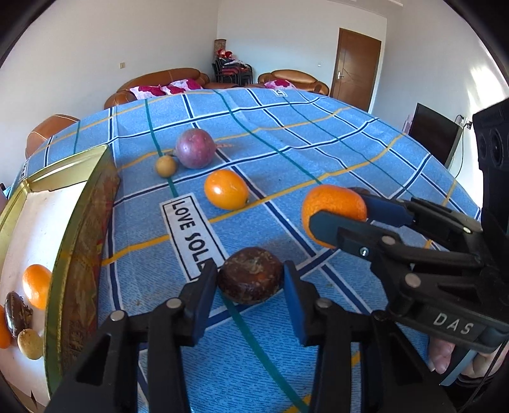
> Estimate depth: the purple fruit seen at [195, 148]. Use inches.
Its depth is about 8.0 in.
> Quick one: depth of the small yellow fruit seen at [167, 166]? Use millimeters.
Looks like 207 mm.
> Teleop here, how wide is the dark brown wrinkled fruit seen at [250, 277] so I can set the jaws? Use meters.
0.038 m
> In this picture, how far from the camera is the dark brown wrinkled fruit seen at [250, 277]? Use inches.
Somewhere near 4.1 in.
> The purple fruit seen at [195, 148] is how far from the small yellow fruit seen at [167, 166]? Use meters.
~0.040 m
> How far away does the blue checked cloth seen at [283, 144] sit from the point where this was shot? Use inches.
Looks like 11.0 in.
